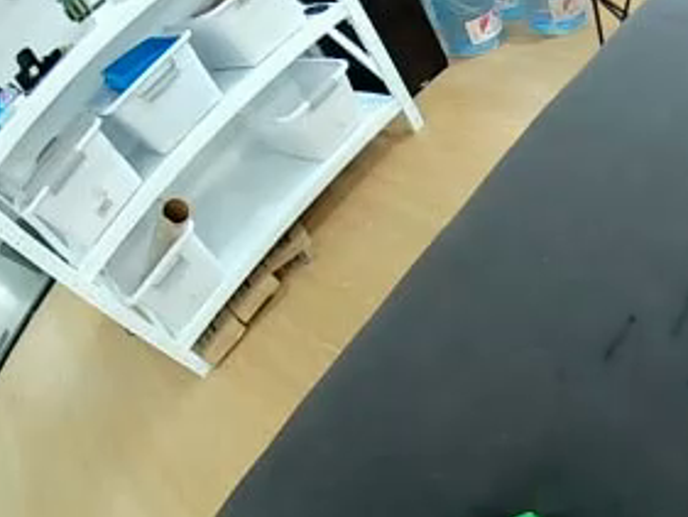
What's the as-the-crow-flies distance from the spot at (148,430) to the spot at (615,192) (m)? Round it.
Somewhere around 1.7m.
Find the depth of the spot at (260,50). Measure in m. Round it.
About 1.4m from the camera.
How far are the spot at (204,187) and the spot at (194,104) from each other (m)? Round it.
Around 0.7m.
